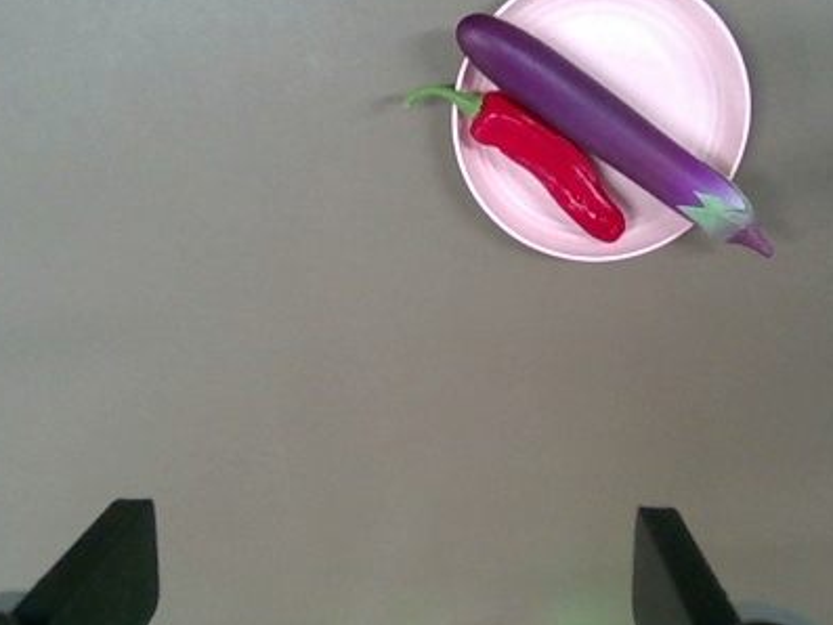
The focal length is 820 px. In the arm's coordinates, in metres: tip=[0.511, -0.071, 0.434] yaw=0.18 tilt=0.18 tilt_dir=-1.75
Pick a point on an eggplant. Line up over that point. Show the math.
Eggplant: pixel (596, 124)
Going straight down, the gripper lands at: (469, 186)
Gap right in the image ≈ 0.084 m
Gap up in the image ≈ 0.046 m
Image right, in the arm's axes = (cos(yaw), sin(yaw)) = (cos(0.18), sin(0.18)) = (0.984, 0.179)
Image up, in the arm's axes = (-sin(yaw), cos(yaw)) = (-0.179, 0.984)
Move = gap right × image right + gap up × image up = 0.084 × (0.984, 0.179) + 0.046 × (-0.179, 0.984) = (0.074, 0.060) m
New position = tip + move = (0.511, -0.071) + (0.074, 0.060) = (0.585, -0.011) m
Length of the move = √(0.074² + 0.060²) = 0.095 m
Lined up before moving (within 0.02 m)? 0.095 ≥ 0.02, so no
